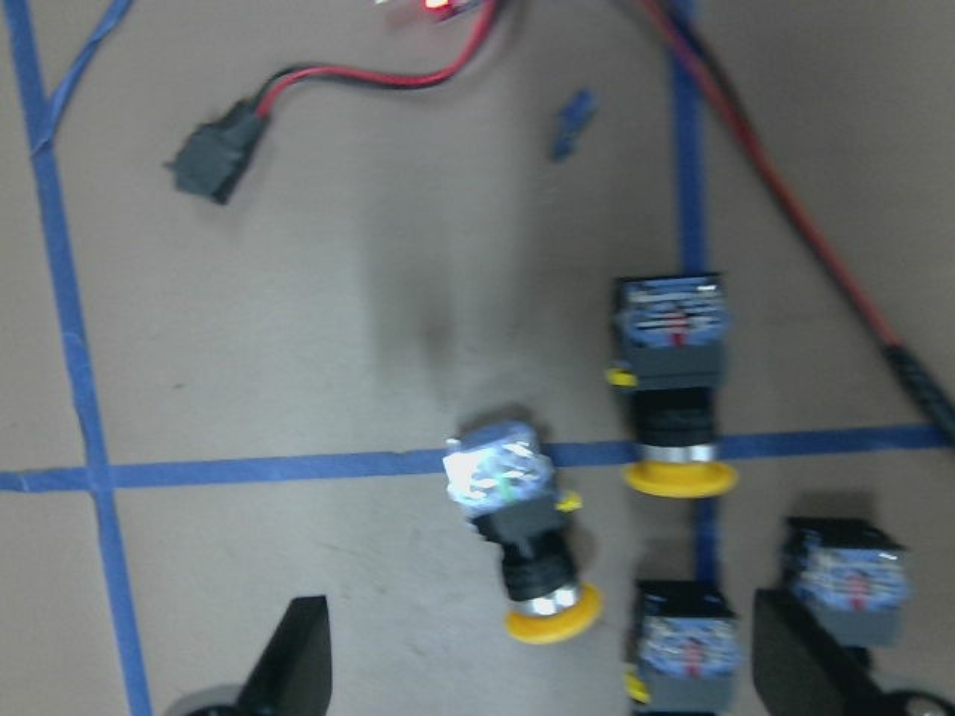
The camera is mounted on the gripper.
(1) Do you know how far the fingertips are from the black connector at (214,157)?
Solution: The straight-line distance between the gripper tips and the black connector at (214,157) is 18.7 centimeters.
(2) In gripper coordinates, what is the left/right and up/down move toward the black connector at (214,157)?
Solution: To center the black connector at (214,157) on the tool axis, the gripper moves 10.7 centimeters left and 11.9 centimeters up.
